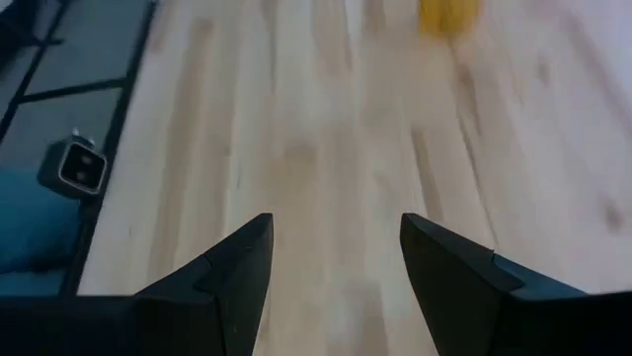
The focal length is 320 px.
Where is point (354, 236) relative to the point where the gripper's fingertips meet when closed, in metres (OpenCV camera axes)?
(0.022, 0.032, 0.155)

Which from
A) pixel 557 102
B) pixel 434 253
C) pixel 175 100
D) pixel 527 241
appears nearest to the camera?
pixel 434 253

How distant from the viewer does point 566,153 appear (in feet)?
0.845

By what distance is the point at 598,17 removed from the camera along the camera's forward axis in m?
0.308

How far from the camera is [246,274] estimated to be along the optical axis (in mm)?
72

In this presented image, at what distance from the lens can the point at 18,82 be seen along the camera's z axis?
18.46 inches

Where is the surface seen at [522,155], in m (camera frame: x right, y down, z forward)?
(0.173, -0.016, 0.264)

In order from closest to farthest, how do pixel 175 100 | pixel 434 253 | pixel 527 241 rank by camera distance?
1. pixel 434 253
2. pixel 527 241
3. pixel 175 100

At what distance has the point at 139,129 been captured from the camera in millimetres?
370

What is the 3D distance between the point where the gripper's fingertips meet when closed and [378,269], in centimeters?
15.5

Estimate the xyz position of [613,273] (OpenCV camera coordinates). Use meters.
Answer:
(0.203, 0.067, 0.216)

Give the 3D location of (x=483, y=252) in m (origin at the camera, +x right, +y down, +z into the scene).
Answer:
(0.040, 0.019, 0.076)

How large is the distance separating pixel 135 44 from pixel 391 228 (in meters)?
0.429

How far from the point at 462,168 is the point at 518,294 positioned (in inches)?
9.08

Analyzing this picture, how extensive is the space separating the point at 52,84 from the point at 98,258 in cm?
29.8

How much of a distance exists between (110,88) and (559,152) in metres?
0.501

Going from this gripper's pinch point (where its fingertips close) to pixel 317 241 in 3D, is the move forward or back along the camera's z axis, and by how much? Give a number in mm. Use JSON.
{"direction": "forward", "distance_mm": 159}

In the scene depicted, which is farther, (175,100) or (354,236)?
(175,100)

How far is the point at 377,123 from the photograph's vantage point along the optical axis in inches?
12.11

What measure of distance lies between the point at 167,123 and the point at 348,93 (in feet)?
0.679

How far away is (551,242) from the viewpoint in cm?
23.1

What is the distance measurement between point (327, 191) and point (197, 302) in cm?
23.5

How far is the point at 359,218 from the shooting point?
0.885 ft

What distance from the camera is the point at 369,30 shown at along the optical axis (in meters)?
0.364

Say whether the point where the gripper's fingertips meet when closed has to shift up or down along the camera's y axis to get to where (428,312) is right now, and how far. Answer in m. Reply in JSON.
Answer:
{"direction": "down", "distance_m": 0.020}

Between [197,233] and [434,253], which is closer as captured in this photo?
[434,253]

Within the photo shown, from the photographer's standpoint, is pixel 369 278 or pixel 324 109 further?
pixel 324 109
